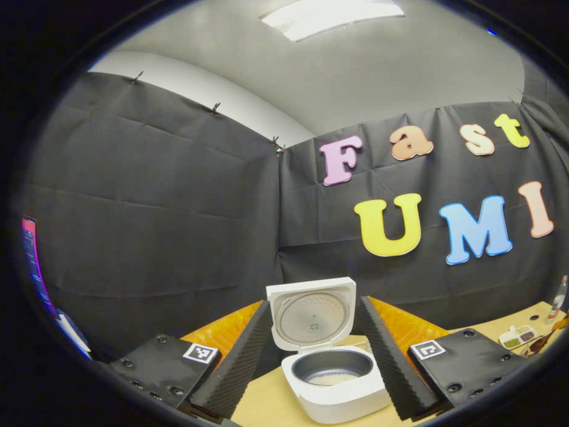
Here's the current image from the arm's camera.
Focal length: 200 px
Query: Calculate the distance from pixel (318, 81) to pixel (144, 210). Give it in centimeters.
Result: Best guess: 261.0 cm.
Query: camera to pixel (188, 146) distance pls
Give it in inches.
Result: Depth: 37.2 in.
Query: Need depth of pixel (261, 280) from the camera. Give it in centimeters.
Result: I'd estimate 110.6 cm.
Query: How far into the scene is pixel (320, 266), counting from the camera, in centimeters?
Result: Pixel (320, 266) sits about 107.0 cm away.
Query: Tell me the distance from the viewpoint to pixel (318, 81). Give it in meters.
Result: Around 2.031 m.
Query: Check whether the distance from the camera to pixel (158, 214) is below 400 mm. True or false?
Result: false
